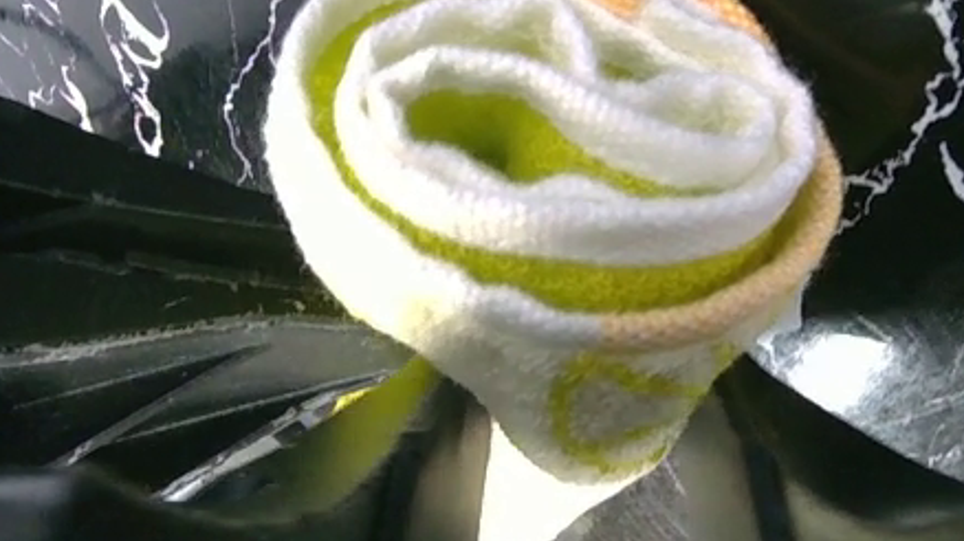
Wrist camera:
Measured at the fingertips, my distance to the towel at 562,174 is 6.6 centimetres.
